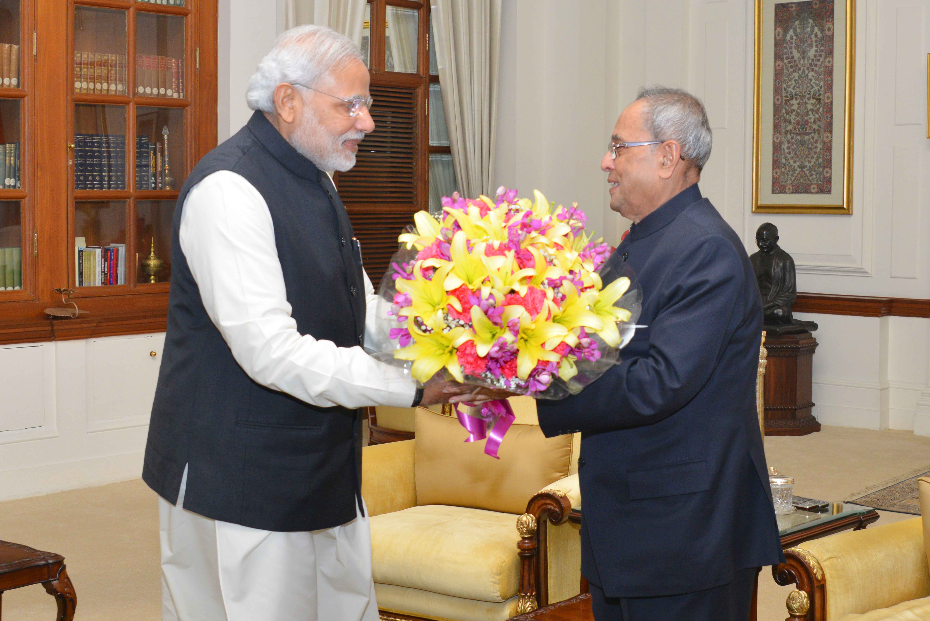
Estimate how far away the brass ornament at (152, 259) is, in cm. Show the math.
Edge pixels: (154, 237), (151, 283)
Physical span ≈ 27.9 cm
Span in the image = √((154 − 151)² + (283 − 237)²) = 46 px
Focal length ≈ 1000 px
Distance from the camera = focal length × physical span ÷ span in the image = 1000 × 27.9 ÷ 46 = 606.5 cm
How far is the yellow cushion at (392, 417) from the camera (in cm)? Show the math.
Edge pixels: (376, 417), (414, 419)
Physical span ≈ 17.1 cm
Span in the image = √((414 − 376)² + (419 − 417)²) = 38 px
Distance from the camera = focal length × physical span ÷ span in the image = 1000 × 17.1 ÷ 38 = 450.0 cm
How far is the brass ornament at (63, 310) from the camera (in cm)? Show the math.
Edge pixels: (44, 311), (80, 311)
Physical span ≈ 19.8 cm
Span in the image = 80 − 44 = 36 px
Distance from the camera = focal length × physical span ÷ span in the image = 1000 × 19.8 ÷ 36 = 550.0 cm
